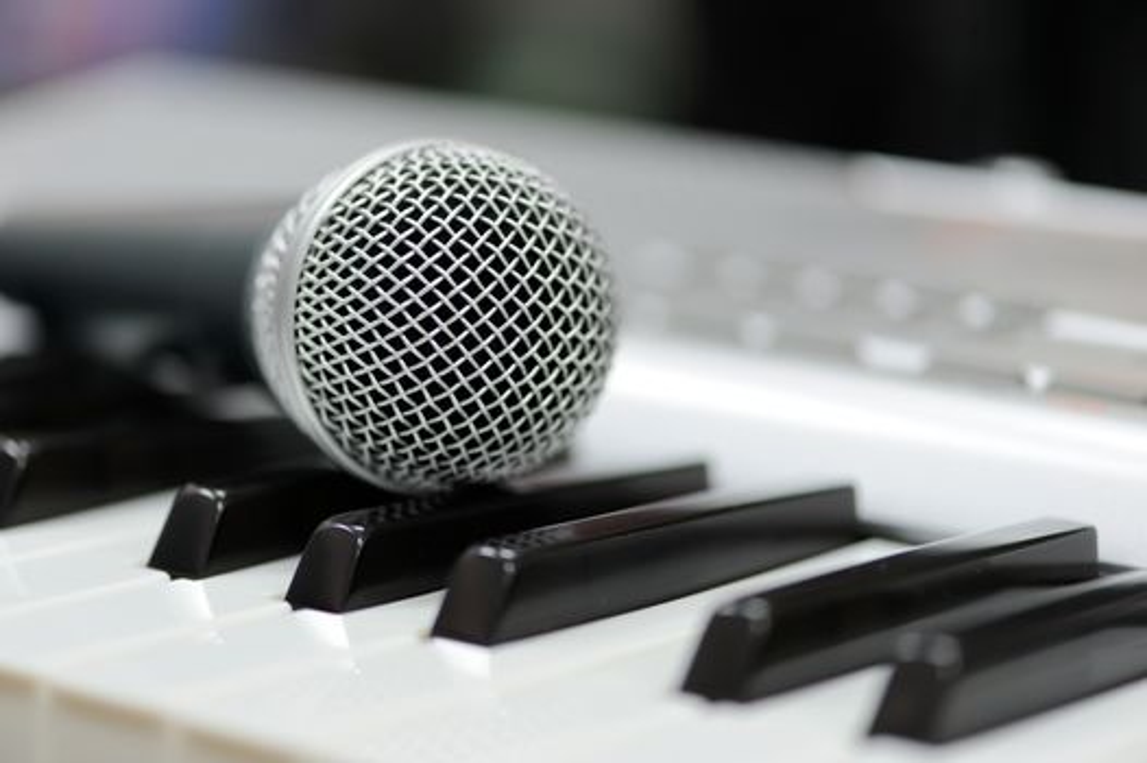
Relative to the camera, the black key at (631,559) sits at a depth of 0.428 m.
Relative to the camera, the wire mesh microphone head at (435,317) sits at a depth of 0.428 m.
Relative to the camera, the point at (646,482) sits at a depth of 0.468 m.
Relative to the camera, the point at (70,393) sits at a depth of 0.528 m.
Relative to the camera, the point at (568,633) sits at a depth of 0.416 m.
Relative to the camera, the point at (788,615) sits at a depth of 0.395 m.
